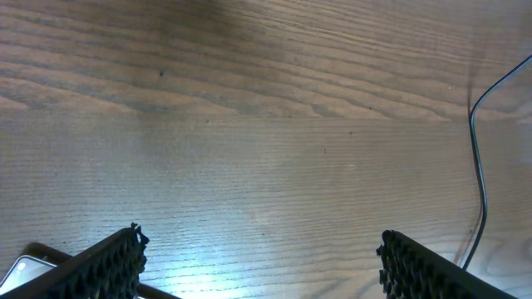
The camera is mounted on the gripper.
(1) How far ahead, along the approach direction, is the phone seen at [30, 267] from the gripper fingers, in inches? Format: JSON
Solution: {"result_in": 2.7}
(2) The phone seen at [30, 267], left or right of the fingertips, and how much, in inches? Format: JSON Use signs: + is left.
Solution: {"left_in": 7.0}
